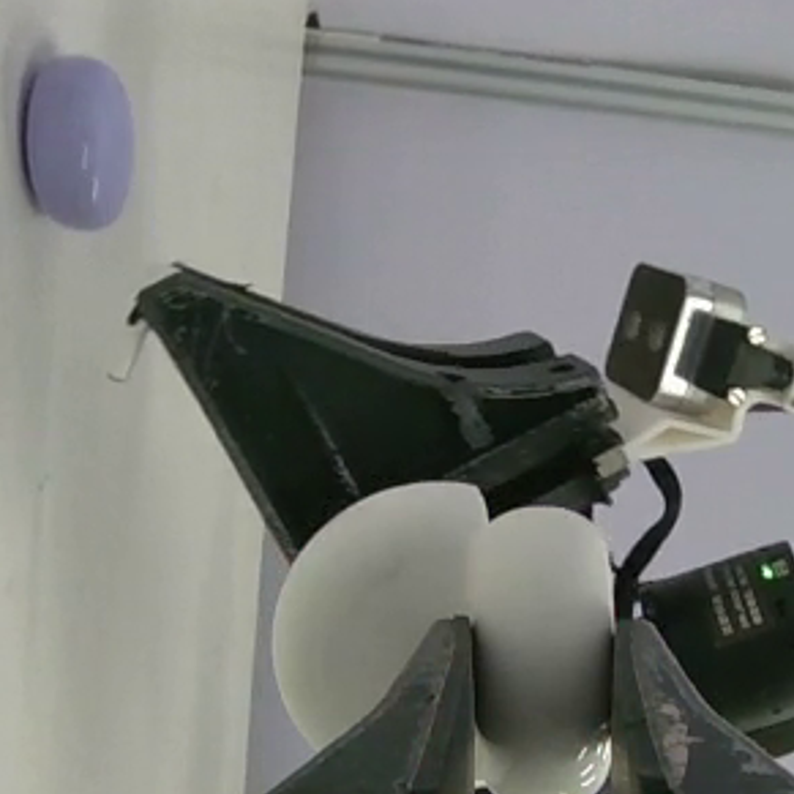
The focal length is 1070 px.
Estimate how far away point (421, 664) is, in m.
0.122
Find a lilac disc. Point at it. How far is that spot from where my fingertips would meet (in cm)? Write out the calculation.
Where the fingertips would meet: at (543, 632), depth: about 14.9 cm
Lilac disc: at (80, 148), depth: about 29.3 cm
Ahead = object depth - fingertip depth = 29.3 - 14.9 = 14.4 cm
Right of the fingertips: about -13.1 cm
Down from the fingertips: about -11.5 cm
Distance = sqrt(ahead^2 + right^2 + down^2) = sqrt(14.4^2 + (-13.1)^2 + (-11.5)^2) = 22.6 cm
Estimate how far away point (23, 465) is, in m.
0.312
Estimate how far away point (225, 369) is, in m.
0.275
